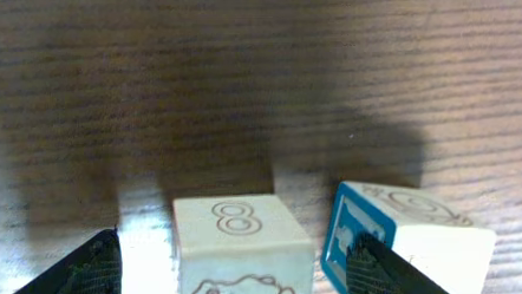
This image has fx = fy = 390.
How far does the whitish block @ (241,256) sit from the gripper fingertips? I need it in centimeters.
2.0 centimeters
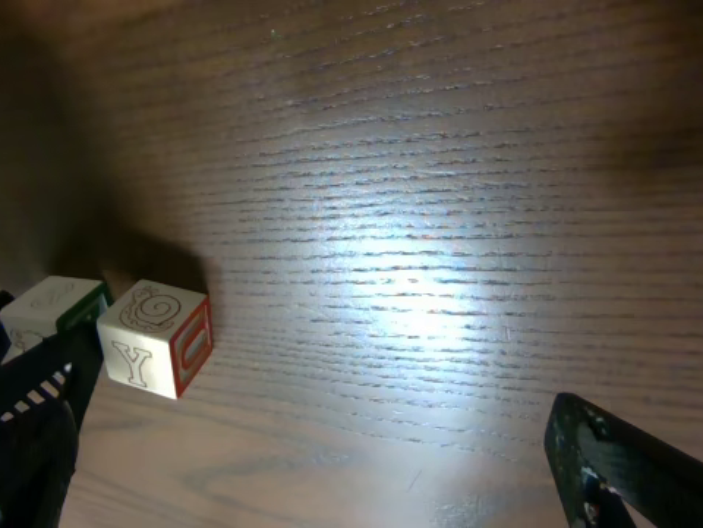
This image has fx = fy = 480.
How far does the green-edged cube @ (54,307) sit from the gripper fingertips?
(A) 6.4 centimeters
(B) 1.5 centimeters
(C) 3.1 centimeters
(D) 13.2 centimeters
(D) 13.2 centimeters
